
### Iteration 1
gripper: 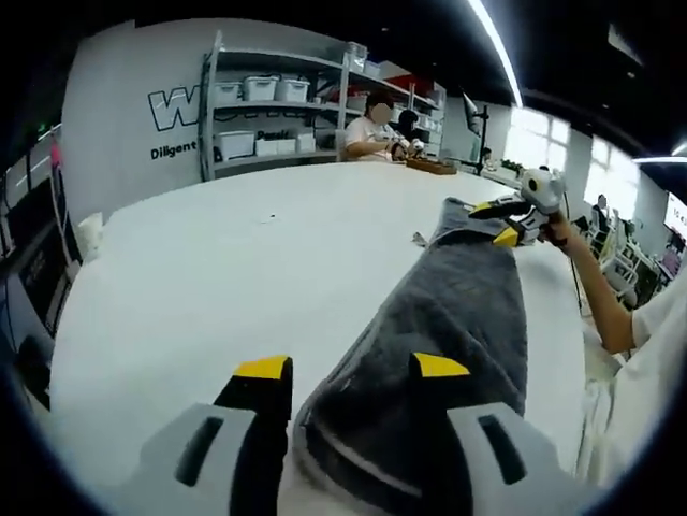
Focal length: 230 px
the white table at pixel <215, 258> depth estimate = 29.7 cm.
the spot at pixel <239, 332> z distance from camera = 19.2 cm.
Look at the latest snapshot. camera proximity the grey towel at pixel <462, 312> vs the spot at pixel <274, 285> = The grey towel at pixel <462, 312>.
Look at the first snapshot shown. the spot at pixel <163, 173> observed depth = 168.8 cm.

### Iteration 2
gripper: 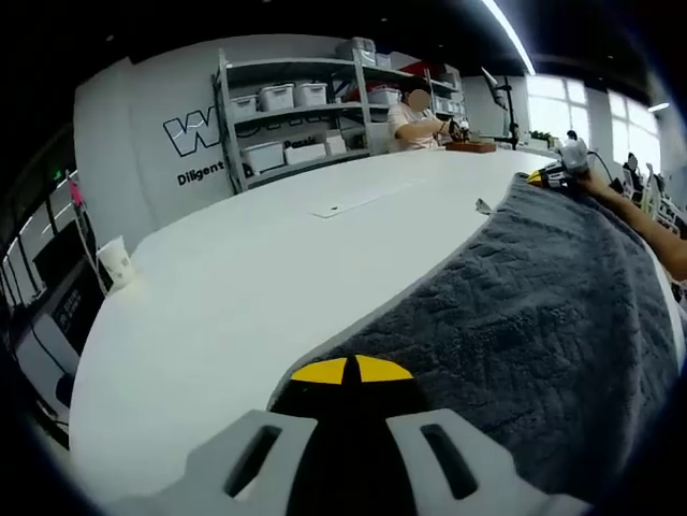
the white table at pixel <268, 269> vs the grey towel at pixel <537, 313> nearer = The grey towel.
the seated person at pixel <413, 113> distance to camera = 135.6 cm.

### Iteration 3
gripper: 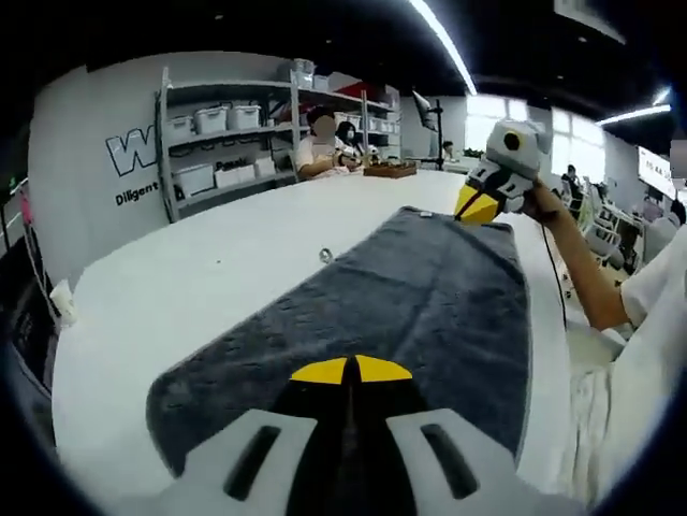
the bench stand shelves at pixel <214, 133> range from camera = 158.2 cm.
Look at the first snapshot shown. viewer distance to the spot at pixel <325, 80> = 248.5 cm.
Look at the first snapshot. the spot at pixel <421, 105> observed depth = 360.6 cm.
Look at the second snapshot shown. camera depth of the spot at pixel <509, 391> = 7.8 cm.
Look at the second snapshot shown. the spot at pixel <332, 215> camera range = 35.2 cm.
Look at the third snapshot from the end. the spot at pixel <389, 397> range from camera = 13.6 cm.
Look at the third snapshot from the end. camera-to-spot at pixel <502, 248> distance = 37.2 cm.
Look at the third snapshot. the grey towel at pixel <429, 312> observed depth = 25.8 cm.
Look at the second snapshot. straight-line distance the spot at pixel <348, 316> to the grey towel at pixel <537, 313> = 13.9 cm.
